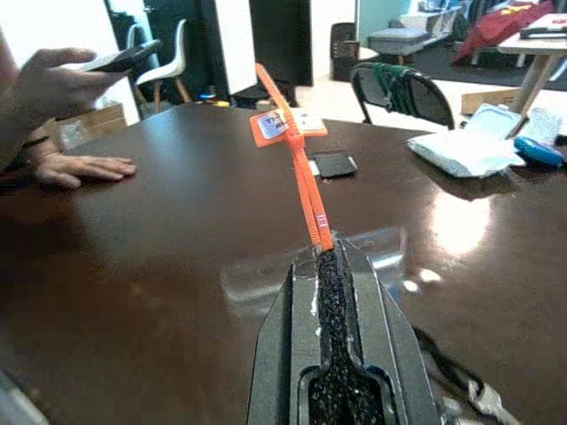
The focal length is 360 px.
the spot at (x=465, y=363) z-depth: 276 millimeters.
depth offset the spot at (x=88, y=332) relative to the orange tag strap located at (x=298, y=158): 214 millimeters.
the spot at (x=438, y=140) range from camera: 578 millimeters.
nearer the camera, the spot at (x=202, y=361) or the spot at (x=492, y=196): The spot at (x=202, y=361).
